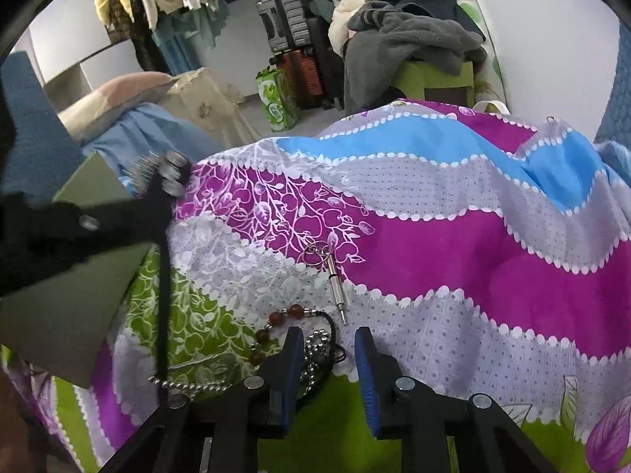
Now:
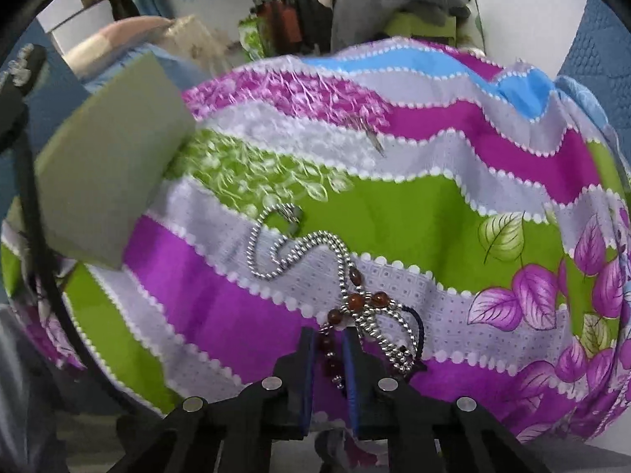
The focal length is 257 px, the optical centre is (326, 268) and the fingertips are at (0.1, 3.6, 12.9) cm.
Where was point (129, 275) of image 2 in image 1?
[94, 400]
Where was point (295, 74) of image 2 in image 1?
[258, 172]
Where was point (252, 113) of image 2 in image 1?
[203, 233]
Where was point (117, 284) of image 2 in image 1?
[86, 401]
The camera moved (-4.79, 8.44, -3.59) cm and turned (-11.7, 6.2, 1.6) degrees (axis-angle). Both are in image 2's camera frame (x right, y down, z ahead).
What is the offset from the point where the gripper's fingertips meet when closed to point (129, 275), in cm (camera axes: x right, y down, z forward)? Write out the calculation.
Match in image 1: (94, 400)
Lens distortion: too large to triangulate
Depth by eye ≈ 15.5 cm
Right of the camera ≈ -15.2 cm
Down from the camera ≈ 0.6 cm
Offset = (right, down, depth) - fingertips = (-15.2, 0.6, 15.5) - (0.1, 3.6, 12.9) = (-15.3, -3.0, 2.6) cm
Would closing now pinch that exact spot? no
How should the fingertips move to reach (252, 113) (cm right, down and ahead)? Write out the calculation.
Match in image 1: (203, 233)
Lens distortion: large, but it mostly cancels out here
With the camera's turn undone = (203, 233) rotated by (11.7, -6.2, -1.6) degrees = (157, 177)
Disparity in x = 157 - 252 = -95 px
Pixels from centre = 157 - 326 = -169 px
Depth = (focal length * move right - pixels from centre * move ahead) / disparity = (257 * (-4.79) - (-169) * (-3.59)) / (-95) = (-1231.03 - 606.71) / (-95) = -1837.74 / (-95) = 19.3 cm
Right of the camera ≈ -6.6 cm
Down from the camera ≈ -13.9 cm
Offset = (right, down, depth) - fingertips = (-6.6, -13.9, 19.3) - (0.1, 3.6, 12.9) = (-6.7, -17.5, 6.4) cm
Would closing now pinch that exact spot? no
